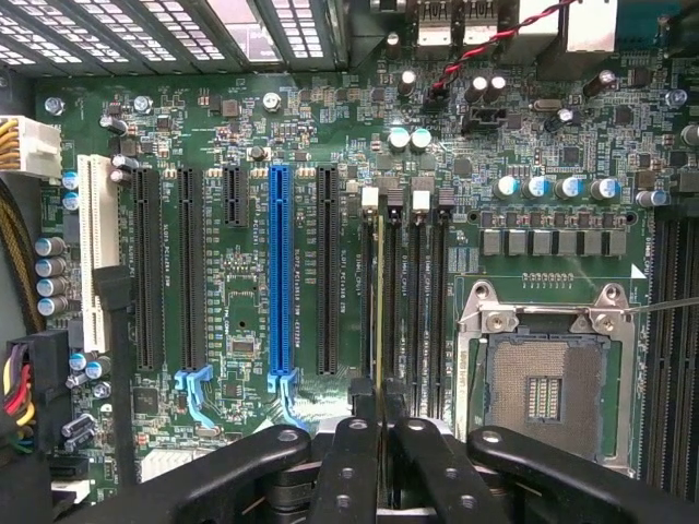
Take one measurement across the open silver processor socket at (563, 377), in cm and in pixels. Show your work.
Actual size ≈ 7.6 cm
Edge pixels: (456, 375), (631, 379)
Size in pixels = √((631 - 456)² + (379 - 375)²) = 175 px
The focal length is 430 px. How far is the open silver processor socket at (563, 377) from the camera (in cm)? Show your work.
Depth = focal length × actual size / size in pixels = 430 × 7.6 / 175 = 18.7 cm
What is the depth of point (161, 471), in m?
0.19
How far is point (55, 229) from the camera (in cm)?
19.9
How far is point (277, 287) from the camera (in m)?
0.19
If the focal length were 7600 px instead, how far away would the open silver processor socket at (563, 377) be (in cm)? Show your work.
Depth = focal length × actual size / size in pixels = 7600 × 7.6 / 175 = 330.1 cm
